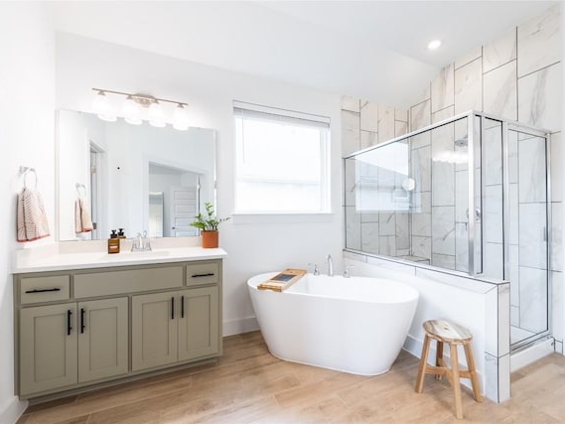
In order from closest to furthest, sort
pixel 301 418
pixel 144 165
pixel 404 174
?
pixel 301 418
pixel 144 165
pixel 404 174

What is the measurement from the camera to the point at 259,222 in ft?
9.12

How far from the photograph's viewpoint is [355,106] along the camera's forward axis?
10.6 feet

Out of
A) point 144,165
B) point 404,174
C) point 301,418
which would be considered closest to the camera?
point 301,418

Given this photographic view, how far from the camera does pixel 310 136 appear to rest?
3.10m

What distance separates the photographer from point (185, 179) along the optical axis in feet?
8.24

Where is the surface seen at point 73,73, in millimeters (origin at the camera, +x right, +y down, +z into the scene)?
(-1637, -1087, 2203)

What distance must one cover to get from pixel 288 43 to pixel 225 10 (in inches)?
23.7

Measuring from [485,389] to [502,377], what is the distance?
0.14m

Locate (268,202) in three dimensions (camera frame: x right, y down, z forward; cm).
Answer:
(-14, -11, 293)

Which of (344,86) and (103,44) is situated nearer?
(103,44)

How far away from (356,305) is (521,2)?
9.31 ft

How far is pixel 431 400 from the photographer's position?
1.68 m

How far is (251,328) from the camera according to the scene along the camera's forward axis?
107 inches

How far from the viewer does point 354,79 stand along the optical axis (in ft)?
9.86

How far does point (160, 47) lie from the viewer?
2387 mm

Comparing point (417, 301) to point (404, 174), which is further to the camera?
point (404, 174)

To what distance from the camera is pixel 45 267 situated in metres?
1.67

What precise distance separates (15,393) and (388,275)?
2732 mm

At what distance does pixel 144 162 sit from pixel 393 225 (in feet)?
8.84

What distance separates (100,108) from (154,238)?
112 centimetres

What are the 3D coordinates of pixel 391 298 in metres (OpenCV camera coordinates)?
(0.93, 0.73, 2.28)
